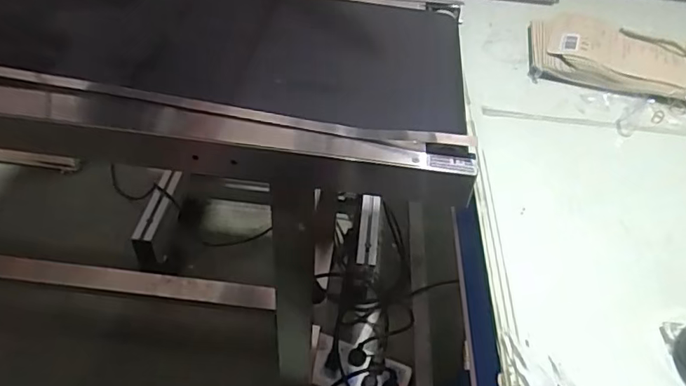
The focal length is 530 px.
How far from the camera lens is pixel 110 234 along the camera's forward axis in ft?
4.09

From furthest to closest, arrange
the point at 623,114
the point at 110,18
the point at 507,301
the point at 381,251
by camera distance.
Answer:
the point at 381,251 → the point at 623,114 → the point at 110,18 → the point at 507,301

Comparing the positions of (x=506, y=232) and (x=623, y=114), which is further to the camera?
(x=623, y=114)

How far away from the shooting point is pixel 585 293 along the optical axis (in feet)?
1.79

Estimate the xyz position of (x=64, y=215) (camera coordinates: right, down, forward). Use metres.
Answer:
(-0.645, 0.050, 1.268)

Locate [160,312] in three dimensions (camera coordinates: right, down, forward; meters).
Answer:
(-0.370, 0.243, 1.110)

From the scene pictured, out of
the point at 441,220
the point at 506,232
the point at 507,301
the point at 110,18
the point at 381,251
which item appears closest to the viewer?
the point at 507,301

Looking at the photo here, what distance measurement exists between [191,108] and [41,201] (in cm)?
91.5

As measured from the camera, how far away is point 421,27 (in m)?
0.76

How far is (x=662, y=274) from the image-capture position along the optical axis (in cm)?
55.1

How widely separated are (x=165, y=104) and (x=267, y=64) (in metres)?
0.16

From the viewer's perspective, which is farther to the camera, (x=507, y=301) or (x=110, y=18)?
(x=110, y=18)

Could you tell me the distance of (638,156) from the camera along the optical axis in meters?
0.69

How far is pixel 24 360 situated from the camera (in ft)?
3.42

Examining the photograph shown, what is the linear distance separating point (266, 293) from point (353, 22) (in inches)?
22.22

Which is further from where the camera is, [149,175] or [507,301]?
[149,175]

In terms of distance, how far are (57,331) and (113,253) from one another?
0.19 m

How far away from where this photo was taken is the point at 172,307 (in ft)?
3.65

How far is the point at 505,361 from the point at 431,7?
19.93 inches

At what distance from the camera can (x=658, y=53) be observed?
0.81 metres

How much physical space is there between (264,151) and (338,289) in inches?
26.34

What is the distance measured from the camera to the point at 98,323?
43.32 inches

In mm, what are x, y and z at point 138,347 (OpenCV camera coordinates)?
(-402, 303, 1080)
